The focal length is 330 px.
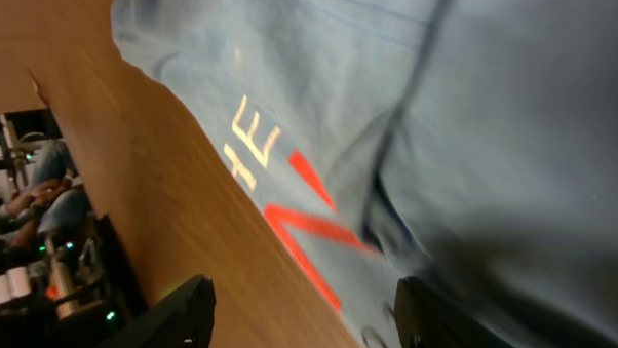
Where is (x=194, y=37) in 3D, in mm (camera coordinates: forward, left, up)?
(179, 62, 74)

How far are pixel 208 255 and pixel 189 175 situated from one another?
6.0 centimetres

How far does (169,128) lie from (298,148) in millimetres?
148

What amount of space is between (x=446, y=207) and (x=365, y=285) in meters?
0.049

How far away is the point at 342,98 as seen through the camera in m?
0.120

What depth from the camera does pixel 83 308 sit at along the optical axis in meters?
0.366

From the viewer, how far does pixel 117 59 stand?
31.4 centimetres

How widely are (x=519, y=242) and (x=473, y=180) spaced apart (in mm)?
20

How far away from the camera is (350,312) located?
0.468 feet

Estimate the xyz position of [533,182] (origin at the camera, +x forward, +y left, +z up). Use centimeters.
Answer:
(8.5, -5.7, -0.2)

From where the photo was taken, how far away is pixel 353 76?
0.116m

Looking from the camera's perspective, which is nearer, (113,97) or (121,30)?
(121,30)

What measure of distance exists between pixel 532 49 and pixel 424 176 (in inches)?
1.73

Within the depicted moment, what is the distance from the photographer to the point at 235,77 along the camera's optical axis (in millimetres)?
166

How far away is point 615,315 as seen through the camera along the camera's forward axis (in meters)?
0.079

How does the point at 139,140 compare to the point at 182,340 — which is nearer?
the point at 182,340

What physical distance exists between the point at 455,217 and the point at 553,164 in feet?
0.098

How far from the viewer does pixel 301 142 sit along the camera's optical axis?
5.59 inches

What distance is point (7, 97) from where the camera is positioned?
2.275ft

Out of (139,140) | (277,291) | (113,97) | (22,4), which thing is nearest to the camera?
(277,291)

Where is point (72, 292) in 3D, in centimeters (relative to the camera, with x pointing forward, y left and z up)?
(38.2, 27.6, -13.8)

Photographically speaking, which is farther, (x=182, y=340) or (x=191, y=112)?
(x=191, y=112)

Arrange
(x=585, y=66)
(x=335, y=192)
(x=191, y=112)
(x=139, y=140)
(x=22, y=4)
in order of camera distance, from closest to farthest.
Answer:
1. (x=585, y=66)
2. (x=335, y=192)
3. (x=191, y=112)
4. (x=139, y=140)
5. (x=22, y=4)
